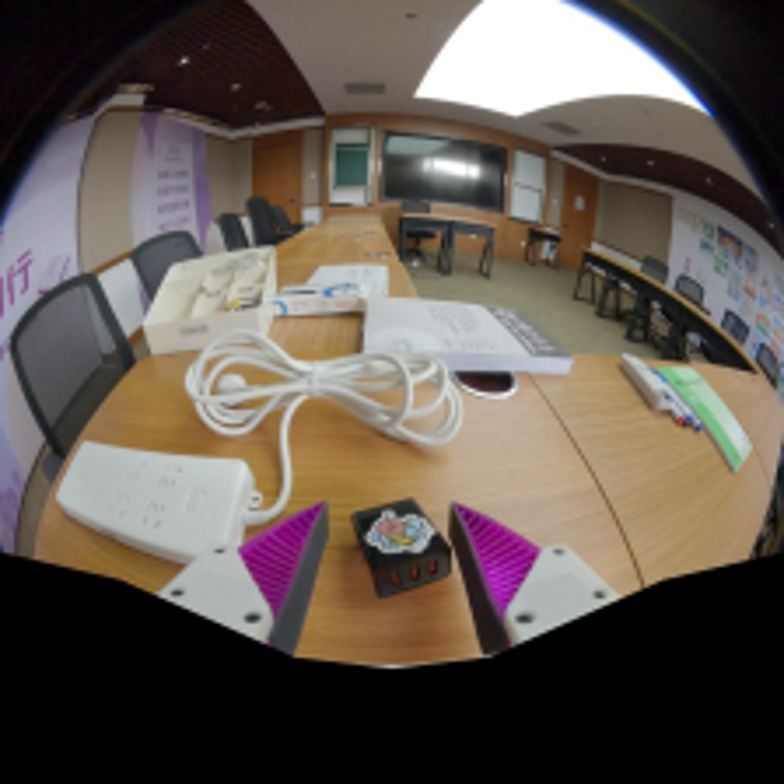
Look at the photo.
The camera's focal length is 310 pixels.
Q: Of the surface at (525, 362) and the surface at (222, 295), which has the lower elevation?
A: It's the surface at (525, 362).
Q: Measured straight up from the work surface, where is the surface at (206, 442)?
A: It's 0.000 meters up.
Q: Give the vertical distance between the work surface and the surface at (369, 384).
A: Its height is 0.046 meters.
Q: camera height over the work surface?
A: The camera is at 0.195 meters.
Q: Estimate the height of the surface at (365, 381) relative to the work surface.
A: Its height is 0.044 meters.
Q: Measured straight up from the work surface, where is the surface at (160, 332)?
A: It's 0.035 meters up.
